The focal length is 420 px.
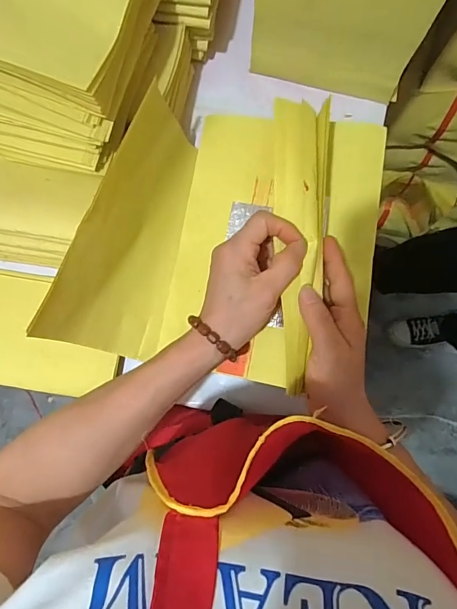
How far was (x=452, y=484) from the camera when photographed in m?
1.292

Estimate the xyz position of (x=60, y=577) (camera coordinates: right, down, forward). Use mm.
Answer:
(-72, 118, 182)

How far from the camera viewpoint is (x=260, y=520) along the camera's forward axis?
200mm

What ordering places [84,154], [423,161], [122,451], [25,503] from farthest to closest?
[423,161] → [84,154] → [122,451] → [25,503]

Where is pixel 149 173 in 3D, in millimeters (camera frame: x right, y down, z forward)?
(-76, -126, 405)

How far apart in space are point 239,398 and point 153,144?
0.848 feet

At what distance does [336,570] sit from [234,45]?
0.512 meters

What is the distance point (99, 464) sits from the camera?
300mm

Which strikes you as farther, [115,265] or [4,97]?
[115,265]

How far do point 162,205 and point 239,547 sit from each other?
337 millimetres

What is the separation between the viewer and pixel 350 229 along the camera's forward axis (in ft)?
1.237

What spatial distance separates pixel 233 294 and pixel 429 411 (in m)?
1.228

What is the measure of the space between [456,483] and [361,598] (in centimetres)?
135.8

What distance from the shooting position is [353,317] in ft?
1.031

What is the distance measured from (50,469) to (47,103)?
264mm

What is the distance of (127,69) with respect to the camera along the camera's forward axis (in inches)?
13.63

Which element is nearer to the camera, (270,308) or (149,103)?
(270,308)

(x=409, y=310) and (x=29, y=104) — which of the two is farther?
(x=409, y=310)

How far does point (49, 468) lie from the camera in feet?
0.946

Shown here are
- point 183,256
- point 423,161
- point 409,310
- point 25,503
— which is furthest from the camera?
point 409,310

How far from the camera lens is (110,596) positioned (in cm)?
16.7

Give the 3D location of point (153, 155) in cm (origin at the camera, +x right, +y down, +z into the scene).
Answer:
(-7.1, -14.1, 40.0)

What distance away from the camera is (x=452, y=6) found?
524 millimetres
